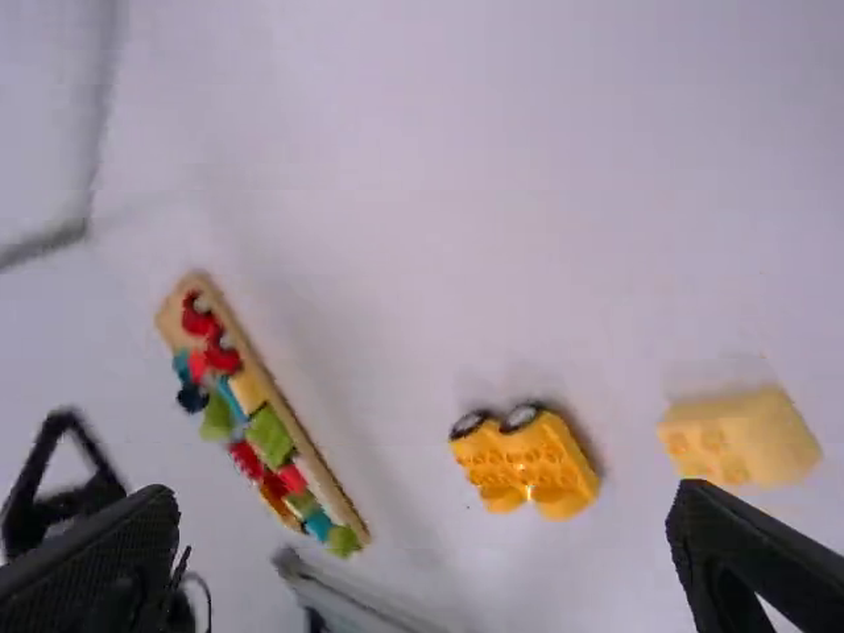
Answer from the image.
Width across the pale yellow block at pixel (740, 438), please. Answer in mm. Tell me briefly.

Somewhere near 36 millimeters.

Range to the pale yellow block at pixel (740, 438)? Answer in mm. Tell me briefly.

Around 205 millimeters.

